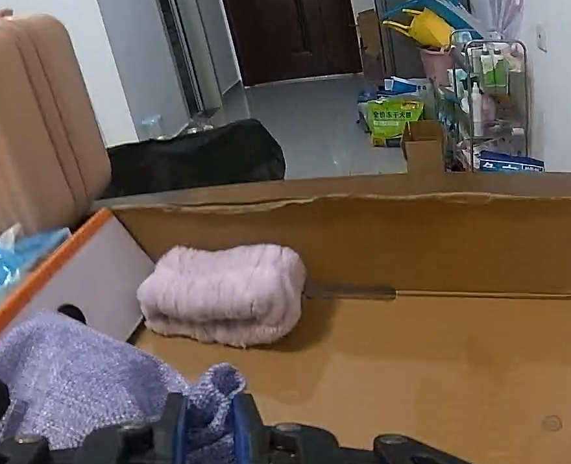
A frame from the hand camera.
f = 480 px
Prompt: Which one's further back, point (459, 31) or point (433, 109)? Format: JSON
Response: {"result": "point (433, 109)"}

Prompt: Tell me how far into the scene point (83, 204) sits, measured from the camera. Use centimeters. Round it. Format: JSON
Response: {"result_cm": 46}

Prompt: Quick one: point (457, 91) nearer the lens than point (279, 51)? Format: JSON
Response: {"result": true}

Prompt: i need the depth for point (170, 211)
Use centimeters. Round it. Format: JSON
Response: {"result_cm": 31}

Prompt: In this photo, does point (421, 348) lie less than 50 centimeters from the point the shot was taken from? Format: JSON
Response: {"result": true}

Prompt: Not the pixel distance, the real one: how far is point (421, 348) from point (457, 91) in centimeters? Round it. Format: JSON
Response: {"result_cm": 200}

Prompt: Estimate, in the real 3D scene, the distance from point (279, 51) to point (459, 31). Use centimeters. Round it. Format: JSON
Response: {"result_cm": 274}

